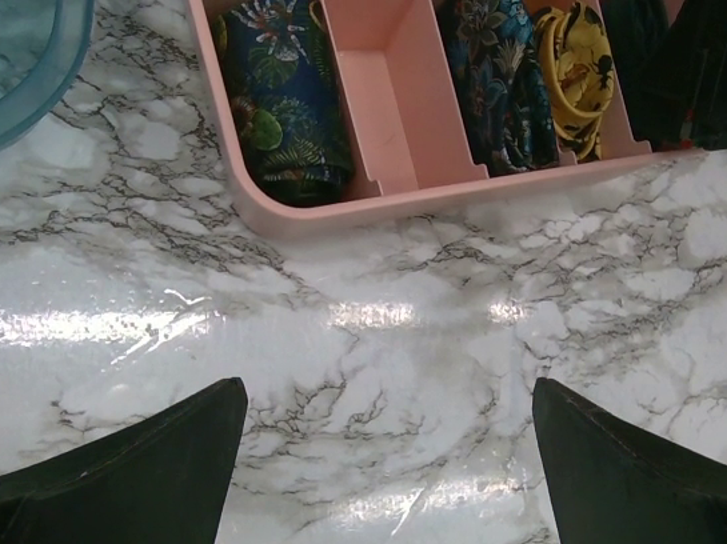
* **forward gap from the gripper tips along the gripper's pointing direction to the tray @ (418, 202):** 4.7 in
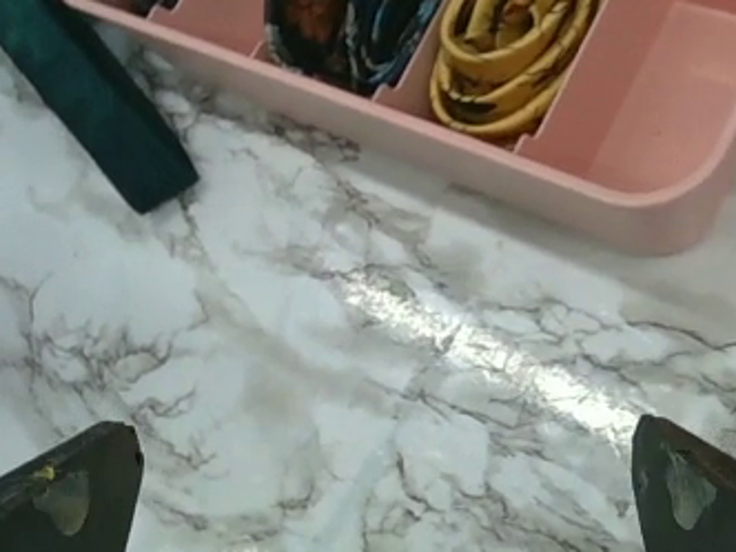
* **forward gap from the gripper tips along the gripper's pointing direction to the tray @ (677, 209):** 4.9 in
